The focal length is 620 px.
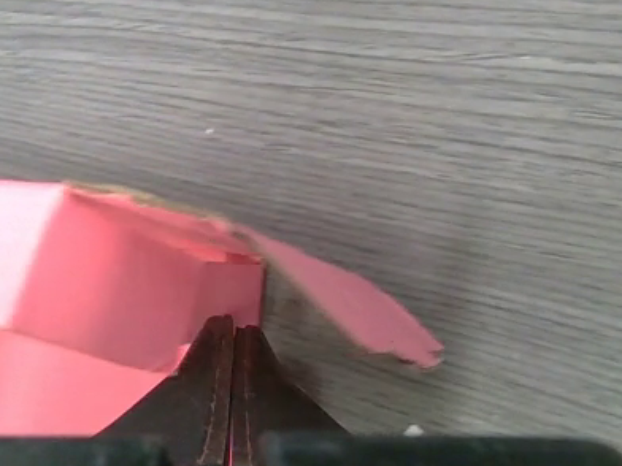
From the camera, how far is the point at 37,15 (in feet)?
0.644

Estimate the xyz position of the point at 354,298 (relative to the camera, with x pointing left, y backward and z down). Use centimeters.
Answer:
(-1.0, -14.9, 1.6)

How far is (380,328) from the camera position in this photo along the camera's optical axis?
14.6 centimetres

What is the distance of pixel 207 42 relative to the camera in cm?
17.5

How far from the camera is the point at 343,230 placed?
0.158 metres

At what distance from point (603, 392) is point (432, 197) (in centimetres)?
5.6

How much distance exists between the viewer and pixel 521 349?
0.468 ft

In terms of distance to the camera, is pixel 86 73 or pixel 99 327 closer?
pixel 99 327

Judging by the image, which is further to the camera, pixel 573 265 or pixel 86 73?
pixel 86 73

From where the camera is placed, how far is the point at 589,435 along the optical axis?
137 mm

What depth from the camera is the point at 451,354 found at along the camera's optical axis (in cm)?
14.7

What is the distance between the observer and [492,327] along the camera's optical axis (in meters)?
0.145

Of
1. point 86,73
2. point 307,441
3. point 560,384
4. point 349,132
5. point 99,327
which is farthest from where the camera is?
point 86,73

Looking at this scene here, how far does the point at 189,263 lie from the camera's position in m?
0.127

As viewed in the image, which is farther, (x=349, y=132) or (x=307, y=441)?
(x=349, y=132)

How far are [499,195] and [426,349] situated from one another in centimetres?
3.9

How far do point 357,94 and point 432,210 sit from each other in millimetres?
35

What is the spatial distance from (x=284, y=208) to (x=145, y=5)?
0.077 metres

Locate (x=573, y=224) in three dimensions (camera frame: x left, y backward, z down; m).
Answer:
(-0.057, -0.142, -0.002)

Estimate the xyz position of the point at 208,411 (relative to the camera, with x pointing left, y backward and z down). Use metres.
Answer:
(0.015, -0.088, 0.026)

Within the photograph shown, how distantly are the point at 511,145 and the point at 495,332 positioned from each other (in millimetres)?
43

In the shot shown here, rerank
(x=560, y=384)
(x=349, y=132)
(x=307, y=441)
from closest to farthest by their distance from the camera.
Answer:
(x=307, y=441) → (x=560, y=384) → (x=349, y=132)

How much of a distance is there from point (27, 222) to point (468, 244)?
99 millimetres
